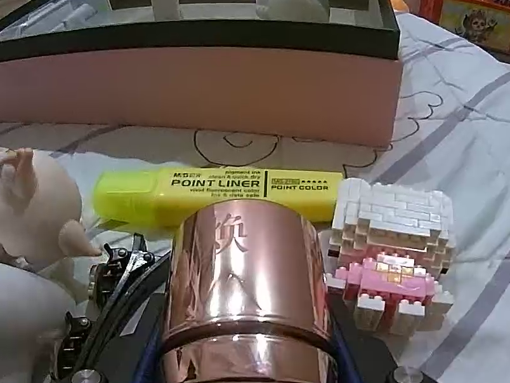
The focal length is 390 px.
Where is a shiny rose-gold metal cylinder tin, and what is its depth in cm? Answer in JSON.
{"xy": [245, 360], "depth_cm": 7.6}
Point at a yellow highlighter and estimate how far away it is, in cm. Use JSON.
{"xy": [161, 197], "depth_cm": 14.4}
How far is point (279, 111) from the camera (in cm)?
17.5
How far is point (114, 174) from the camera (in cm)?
15.4
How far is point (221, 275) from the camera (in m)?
0.091
